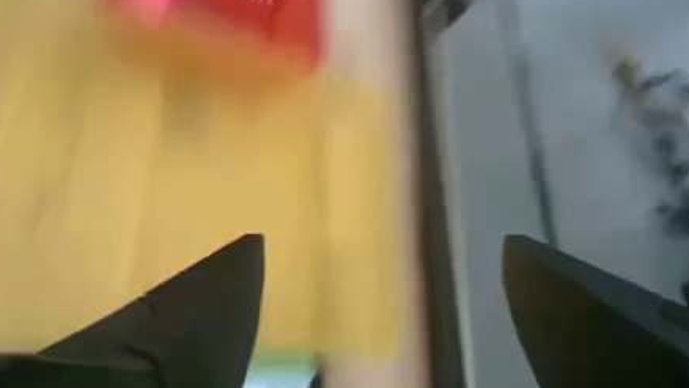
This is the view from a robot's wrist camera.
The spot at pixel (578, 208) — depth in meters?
2.04

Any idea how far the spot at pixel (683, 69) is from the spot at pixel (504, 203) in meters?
1.47

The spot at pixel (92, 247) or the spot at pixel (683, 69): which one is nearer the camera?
spot at pixel (92, 247)

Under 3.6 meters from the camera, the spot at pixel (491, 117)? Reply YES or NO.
YES

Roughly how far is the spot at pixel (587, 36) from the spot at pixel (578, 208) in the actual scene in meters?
0.99

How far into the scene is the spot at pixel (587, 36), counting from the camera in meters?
2.50

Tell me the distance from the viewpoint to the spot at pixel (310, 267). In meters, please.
0.38

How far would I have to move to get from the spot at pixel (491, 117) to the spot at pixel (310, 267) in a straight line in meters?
1.78

